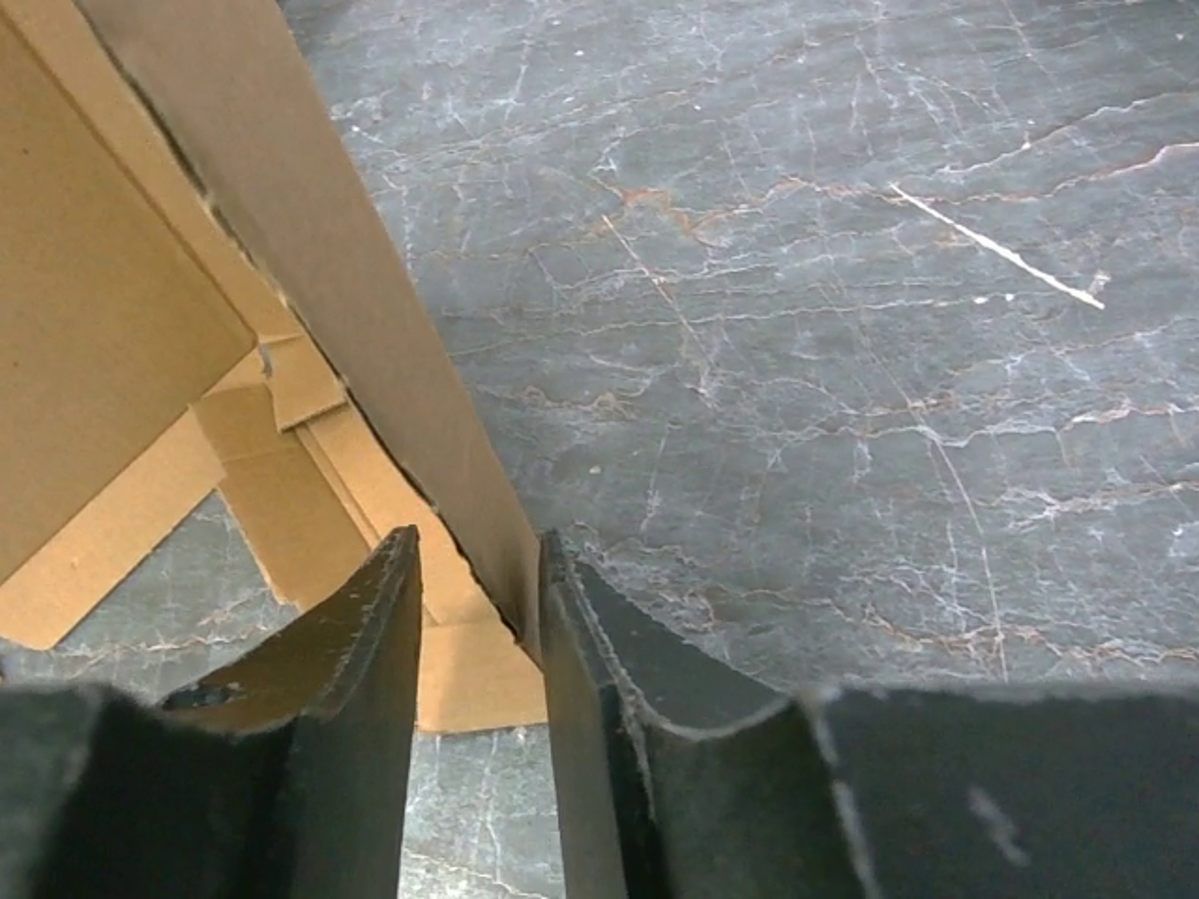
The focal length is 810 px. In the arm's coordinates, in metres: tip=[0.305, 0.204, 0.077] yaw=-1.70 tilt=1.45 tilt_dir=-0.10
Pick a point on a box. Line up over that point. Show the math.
Box: at (62, 317)
Going straight down, the gripper lands at: (555, 656)
Error right in the picture ≈ -0.115 m
Error up in the picture ≈ 0.080 m
Picture right, in the arm's axes = (cos(yaw), sin(yaw)) = (cos(-1.70), sin(-1.70)) = (-0.129, -0.992)
Picture up, in the arm's axes = (-sin(yaw), cos(yaw)) = (0.992, -0.129)
Move = error right · picture right + error up · picture up = -0.115 · (-0.129, -0.992) + 0.080 · (0.992, -0.129) = (0.094, 0.104) m
Goal = tip + move = (0.305, 0.204) + (0.094, 0.104) = (0.399, 0.308) m
Distance to move = √(0.094² + 0.104²) = 0.140 m
Already lined up (within 0.02 m)? 0.140 ≥ 0.02, so no
